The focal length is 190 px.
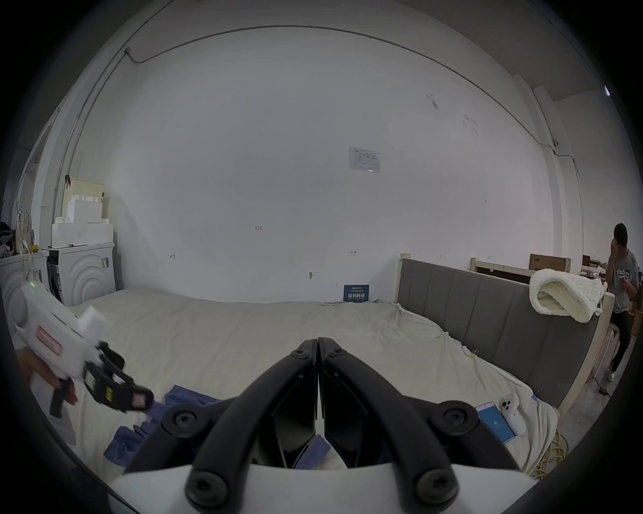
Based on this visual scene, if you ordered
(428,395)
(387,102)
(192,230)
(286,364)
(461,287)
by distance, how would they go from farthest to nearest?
(387,102), (192,230), (461,287), (428,395), (286,364)

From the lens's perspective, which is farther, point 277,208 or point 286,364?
point 277,208

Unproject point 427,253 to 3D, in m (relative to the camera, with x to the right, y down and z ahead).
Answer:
(0.807, -0.028, 1.310)

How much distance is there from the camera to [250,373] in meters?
0.48

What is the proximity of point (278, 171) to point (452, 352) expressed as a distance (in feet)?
4.29

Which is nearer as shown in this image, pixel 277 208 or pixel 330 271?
pixel 277 208

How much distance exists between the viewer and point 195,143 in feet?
3.29

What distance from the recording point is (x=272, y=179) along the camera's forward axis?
1116mm

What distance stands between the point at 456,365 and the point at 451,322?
235 mm

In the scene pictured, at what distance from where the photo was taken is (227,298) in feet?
3.77

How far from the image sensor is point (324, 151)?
113.9cm

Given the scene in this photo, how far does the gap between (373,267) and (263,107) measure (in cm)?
139.0

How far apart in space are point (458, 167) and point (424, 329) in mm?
1461

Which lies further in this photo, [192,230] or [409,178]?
[409,178]

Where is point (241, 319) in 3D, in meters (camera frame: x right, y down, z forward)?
(-0.392, 0.304, 0.846)

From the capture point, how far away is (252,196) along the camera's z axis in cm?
111.1

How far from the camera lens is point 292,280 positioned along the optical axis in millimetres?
1197

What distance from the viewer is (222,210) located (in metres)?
1.09

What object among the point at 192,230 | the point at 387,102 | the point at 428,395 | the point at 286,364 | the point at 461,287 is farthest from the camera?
the point at 387,102

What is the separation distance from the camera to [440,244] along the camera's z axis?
1.32 meters

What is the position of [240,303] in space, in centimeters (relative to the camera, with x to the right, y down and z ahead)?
(-49.6, 28.3, 107.7)

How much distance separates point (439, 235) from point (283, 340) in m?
1.34

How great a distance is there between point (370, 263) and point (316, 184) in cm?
63.6
